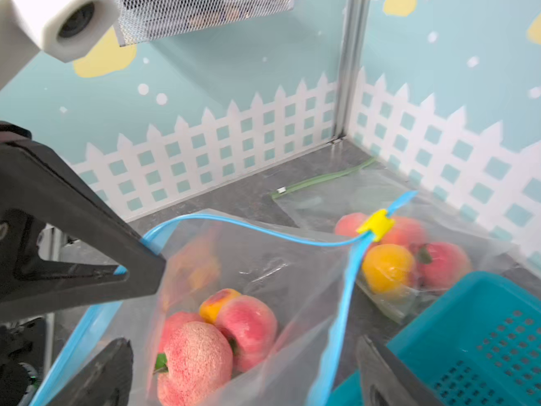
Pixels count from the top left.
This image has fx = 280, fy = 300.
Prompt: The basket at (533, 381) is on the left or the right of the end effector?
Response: Right

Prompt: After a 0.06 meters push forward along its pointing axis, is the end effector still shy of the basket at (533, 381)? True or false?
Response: True

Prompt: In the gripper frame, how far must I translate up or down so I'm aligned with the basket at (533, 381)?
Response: Down by 0.214 meters

